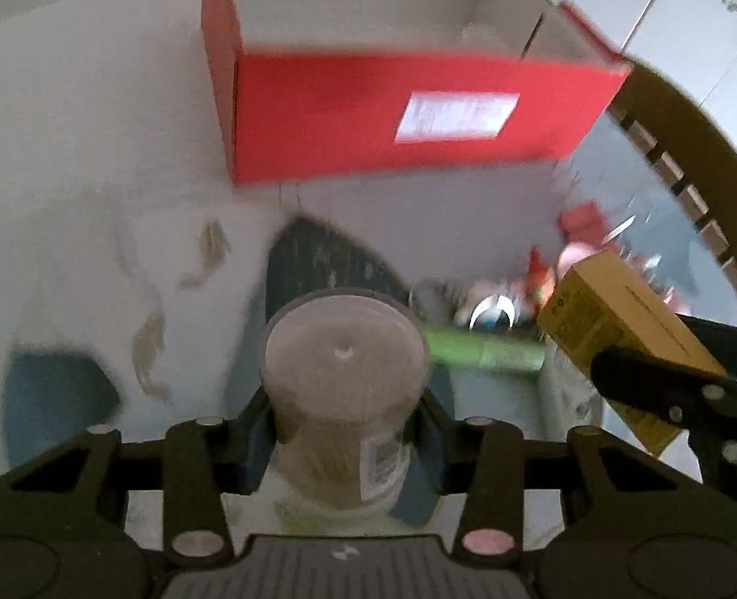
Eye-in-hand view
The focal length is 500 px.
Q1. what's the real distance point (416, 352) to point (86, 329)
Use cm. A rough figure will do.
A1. 19 cm.

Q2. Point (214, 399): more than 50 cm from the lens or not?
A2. Nope.

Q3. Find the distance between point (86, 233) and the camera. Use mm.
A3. 252 mm.

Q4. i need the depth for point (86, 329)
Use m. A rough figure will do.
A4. 0.23 m.

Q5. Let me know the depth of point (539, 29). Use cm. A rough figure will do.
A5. 35 cm.

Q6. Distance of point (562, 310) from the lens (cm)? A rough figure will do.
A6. 16 cm.

